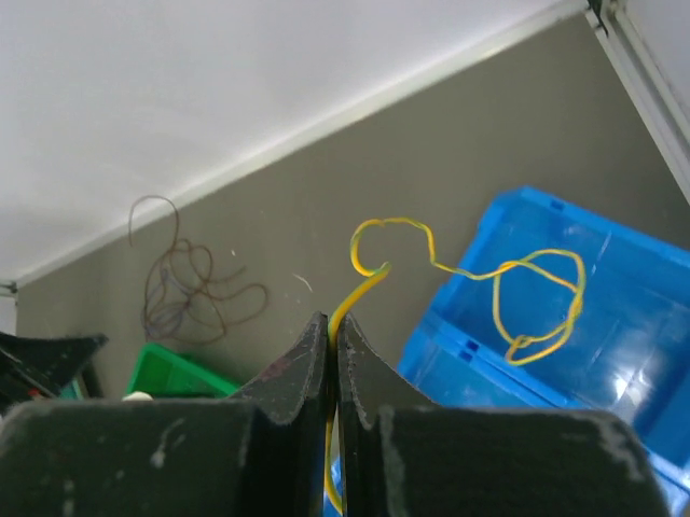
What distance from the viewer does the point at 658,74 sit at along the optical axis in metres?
0.444

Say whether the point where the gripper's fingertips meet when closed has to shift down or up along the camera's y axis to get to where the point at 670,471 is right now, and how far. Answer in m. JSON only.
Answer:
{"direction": "down", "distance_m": 0.124}

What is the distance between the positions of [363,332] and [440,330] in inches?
6.53

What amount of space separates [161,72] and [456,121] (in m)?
0.370

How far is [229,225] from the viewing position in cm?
66.3

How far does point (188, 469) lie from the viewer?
3.1 cm

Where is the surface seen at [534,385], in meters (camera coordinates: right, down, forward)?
(0.152, 0.099, 0.336)

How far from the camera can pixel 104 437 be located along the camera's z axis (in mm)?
33

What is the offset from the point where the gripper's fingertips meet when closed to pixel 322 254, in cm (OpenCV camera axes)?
(-2.6, -3.0, 42.9)

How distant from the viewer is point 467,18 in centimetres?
52.4

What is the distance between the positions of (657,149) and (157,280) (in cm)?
70.9

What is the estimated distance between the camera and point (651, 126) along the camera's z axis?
44.2 cm

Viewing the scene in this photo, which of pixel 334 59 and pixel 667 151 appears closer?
pixel 667 151

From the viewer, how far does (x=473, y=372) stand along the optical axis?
0.461 m

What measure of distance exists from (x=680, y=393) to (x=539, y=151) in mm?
281

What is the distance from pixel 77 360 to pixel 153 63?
353 mm

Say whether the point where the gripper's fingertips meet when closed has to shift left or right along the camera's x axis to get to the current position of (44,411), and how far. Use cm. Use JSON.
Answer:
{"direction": "left", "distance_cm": 2.2}

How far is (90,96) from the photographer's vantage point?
51.5 centimetres

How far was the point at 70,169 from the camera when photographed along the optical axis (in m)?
0.629

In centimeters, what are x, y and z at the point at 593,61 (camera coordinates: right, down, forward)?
(28.8, -23.2, 48.4)

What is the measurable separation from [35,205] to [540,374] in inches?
31.02

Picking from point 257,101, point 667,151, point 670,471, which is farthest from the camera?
point 257,101

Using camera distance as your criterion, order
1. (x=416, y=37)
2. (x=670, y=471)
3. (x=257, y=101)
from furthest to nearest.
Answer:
(x=257, y=101)
(x=416, y=37)
(x=670, y=471)

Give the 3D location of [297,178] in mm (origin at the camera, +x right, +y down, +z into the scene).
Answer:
(-71, -125, 627)

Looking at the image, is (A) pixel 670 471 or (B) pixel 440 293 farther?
(B) pixel 440 293

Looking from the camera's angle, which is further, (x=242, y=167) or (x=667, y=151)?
(x=242, y=167)

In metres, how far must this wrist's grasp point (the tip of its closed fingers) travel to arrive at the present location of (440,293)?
0.311
